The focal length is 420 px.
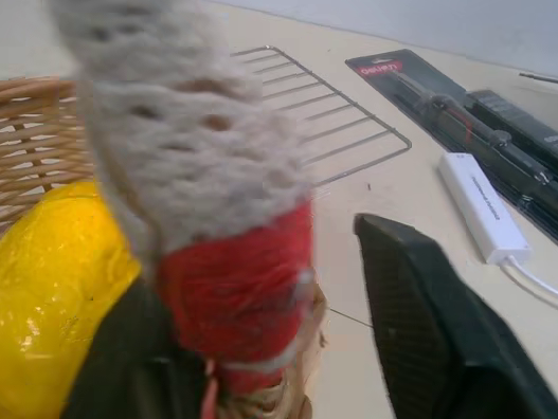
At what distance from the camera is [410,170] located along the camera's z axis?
1.177 feet

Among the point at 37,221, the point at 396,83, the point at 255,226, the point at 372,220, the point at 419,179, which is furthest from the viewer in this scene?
the point at 396,83

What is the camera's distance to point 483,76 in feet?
1.65

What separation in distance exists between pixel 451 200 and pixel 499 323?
289 mm

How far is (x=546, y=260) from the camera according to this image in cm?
29.5

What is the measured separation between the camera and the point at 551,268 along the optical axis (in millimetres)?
290

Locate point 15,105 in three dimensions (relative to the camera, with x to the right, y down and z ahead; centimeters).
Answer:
(-12.7, -5.0, 19.2)

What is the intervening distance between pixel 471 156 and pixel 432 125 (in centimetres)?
6.8

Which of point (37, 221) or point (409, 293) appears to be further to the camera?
point (37, 221)

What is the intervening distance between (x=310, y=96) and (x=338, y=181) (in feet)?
0.48

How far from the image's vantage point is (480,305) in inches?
2.63

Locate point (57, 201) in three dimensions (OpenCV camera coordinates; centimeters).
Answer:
(-7.3, -0.3, 13.3)

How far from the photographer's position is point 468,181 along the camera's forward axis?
337 millimetres

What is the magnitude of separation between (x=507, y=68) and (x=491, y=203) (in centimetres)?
29.5

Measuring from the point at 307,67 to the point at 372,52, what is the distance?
10.0 cm

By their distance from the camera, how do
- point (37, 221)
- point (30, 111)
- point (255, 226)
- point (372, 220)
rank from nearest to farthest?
point (255, 226) < point (372, 220) < point (37, 221) < point (30, 111)

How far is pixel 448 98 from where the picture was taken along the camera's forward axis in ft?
1.50

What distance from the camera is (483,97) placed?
0.45 meters

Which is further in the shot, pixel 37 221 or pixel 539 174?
pixel 539 174

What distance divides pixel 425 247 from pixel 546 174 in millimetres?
342

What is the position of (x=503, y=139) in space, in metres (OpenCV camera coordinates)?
(0.205, -0.065, 0.389)

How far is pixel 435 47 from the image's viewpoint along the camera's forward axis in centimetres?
56.1
